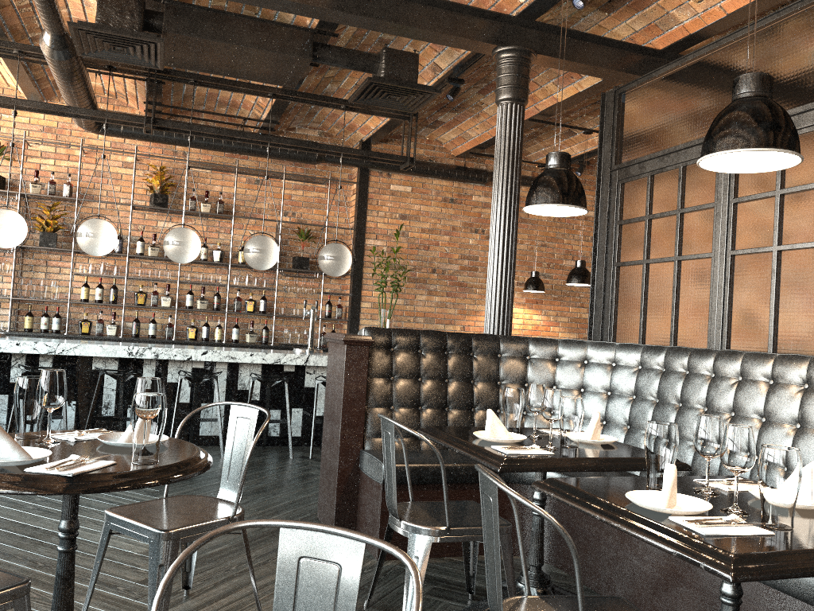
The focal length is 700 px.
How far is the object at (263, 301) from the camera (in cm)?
862.5
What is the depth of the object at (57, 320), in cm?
786.2
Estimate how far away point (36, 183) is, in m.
7.736
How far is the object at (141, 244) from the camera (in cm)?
815.9
